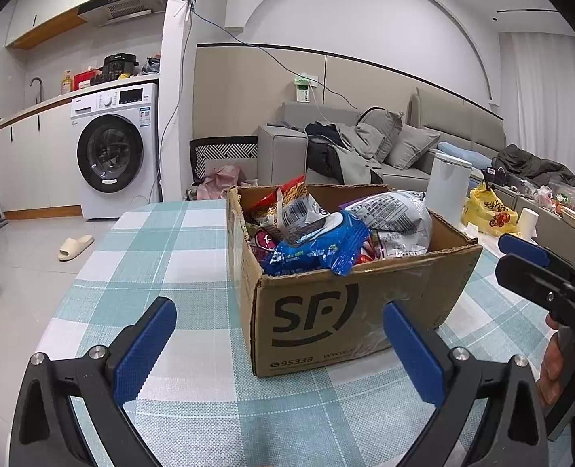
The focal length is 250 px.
[request] I need the actual distance from pixel <249, 46> to the white cylindrical bin seen at <447, 188>, not the on-screen one. Write not visible for anything that's not in the picture.
[reply] Approximately 237.8 cm.
[request] Does the photo show an open cardboard box?
[reply] yes
[request] please estimate depth for pixel <242, 23>
[reply] 186.5 cm or so.
[request] I want to know how far the checked tablecloth seen at <189, 265> is from the camera. Write not visible for anything that's not in the picture.
[reply] About 36.0 cm from the camera.
[request] Could you tell me how far apart pixel <231, 39> and pixel <472, 196> really are?
[reply] Approximately 258.7 cm.
